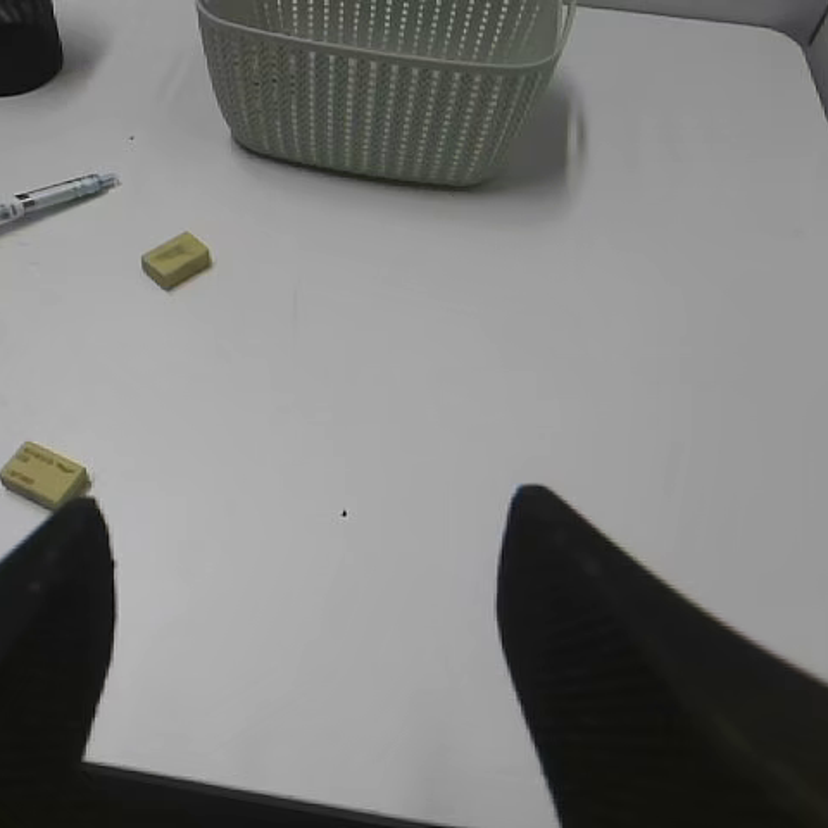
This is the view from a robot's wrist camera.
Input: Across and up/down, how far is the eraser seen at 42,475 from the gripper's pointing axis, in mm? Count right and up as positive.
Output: [-113, -116]
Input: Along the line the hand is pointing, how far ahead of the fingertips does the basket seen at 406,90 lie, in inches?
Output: 14.7
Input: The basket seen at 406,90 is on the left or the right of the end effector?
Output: right
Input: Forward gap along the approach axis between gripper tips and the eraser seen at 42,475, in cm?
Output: 22.2
